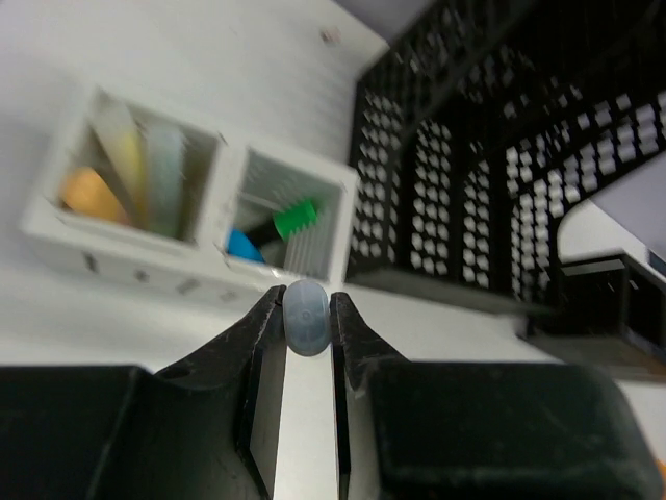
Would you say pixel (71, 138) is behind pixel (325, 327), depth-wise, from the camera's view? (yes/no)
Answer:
Yes
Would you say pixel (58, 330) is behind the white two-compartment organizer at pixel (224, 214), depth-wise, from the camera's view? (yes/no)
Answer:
Yes
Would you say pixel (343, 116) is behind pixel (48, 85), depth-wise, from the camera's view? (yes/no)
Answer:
Yes
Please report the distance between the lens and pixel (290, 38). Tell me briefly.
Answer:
It's 0.468 m away.
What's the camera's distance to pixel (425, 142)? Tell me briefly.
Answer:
Depth: 0.535 m.
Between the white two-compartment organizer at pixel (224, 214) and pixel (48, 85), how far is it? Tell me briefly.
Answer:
Approximately 0.225 m.
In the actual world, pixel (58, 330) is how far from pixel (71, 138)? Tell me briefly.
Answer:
0.166 m or so.
